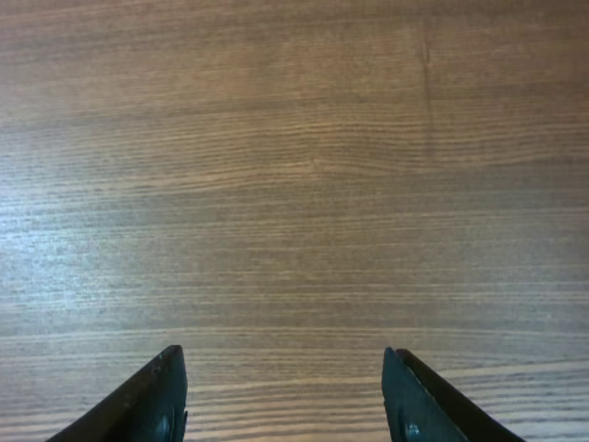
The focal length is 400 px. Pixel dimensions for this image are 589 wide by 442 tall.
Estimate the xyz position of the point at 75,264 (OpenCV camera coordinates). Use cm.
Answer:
(-13.7, 2.7, 24.7)

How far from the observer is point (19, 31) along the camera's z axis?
273mm

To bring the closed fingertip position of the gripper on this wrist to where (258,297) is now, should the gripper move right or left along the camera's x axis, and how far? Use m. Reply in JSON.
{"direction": "left", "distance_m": 0.021}

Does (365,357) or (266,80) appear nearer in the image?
(365,357)

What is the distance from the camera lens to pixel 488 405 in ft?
0.742

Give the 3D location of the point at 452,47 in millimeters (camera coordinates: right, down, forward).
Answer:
(103, -114, 259)

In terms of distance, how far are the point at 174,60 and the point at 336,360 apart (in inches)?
8.60

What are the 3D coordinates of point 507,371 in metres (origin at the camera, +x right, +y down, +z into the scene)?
(0.123, 0.087, 0.228)

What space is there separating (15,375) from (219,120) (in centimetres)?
20.0

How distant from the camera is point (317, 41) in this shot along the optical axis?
26.3cm

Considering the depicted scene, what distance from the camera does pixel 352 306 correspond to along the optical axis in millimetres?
237

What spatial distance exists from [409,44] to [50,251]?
0.872 ft

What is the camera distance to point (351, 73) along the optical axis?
0.259 m

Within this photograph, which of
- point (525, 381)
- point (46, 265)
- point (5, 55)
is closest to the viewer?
point (525, 381)

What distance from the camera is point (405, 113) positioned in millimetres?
253

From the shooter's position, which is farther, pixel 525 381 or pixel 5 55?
pixel 5 55

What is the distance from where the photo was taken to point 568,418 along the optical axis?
0.733 feet

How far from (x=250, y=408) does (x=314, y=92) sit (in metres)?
0.198

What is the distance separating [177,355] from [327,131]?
0.193 meters

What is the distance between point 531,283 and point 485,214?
0.048 m

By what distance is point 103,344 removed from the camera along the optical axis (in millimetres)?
239

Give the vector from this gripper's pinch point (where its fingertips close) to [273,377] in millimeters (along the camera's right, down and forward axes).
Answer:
(-12, 57, 138)

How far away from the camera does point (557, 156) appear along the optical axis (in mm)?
245

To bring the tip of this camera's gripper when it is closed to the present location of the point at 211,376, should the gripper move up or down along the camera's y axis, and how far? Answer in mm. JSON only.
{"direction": "down", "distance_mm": 57}

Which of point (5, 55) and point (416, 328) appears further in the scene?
point (5, 55)

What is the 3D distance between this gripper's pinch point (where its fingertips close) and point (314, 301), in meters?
0.145

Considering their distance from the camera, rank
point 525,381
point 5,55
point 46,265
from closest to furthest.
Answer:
1. point 525,381
2. point 46,265
3. point 5,55
